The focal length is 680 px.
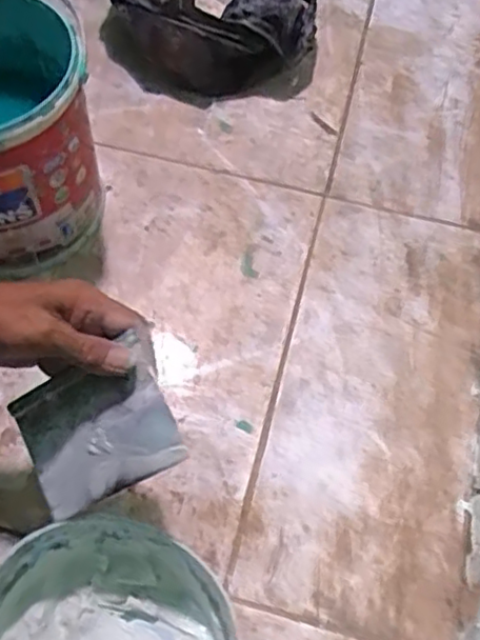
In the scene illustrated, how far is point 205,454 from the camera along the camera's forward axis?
0.57 meters

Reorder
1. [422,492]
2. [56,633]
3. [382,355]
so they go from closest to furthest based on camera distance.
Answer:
[56,633], [422,492], [382,355]

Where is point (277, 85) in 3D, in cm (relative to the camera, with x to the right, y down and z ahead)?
(4.4, -27.9, 81.1)

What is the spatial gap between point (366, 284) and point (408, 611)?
0.957 ft

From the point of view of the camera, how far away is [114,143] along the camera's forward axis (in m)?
0.74

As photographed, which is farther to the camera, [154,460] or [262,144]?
[262,144]

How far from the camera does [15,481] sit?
1.816 ft

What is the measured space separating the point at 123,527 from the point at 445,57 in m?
0.67

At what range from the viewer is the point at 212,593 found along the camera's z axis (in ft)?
1.53

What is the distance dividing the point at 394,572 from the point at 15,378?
355 mm

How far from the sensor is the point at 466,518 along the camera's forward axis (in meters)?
0.56

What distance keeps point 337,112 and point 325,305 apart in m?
0.26

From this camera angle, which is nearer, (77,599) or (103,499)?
(103,499)

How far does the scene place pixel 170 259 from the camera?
2.192 feet

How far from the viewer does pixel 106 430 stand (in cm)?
45.2

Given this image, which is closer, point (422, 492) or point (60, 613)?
point (60, 613)

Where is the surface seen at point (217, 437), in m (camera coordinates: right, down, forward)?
(-0.019, 0.100, 0.578)

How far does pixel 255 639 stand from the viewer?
501mm

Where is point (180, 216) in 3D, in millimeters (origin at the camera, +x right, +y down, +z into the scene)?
(-61, -107, 697)

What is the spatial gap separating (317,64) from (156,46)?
0.20 m

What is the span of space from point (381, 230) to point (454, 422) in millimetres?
213

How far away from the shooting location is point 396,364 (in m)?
0.62

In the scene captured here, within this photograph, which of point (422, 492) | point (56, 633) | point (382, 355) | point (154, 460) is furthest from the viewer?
point (382, 355)
